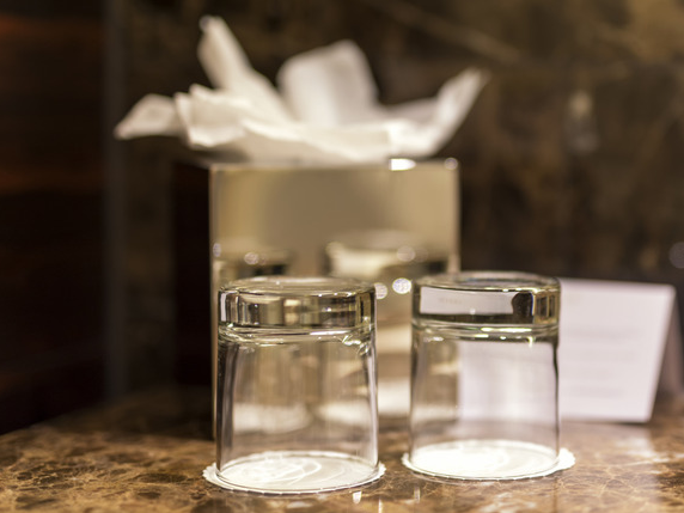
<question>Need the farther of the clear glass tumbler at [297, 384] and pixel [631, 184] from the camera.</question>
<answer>Pixel [631, 184]</answer>
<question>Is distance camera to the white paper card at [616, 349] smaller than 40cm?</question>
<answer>No</answer>
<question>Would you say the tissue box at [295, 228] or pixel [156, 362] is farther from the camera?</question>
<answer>Pixel [156, 362]</answer>
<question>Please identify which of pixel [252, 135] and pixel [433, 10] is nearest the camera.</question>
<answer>Pixel [252, 135]</answer>
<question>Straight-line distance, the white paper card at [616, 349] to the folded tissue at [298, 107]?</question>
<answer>21.6cm</answer>
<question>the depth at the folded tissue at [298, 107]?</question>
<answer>84.5cm</answer>
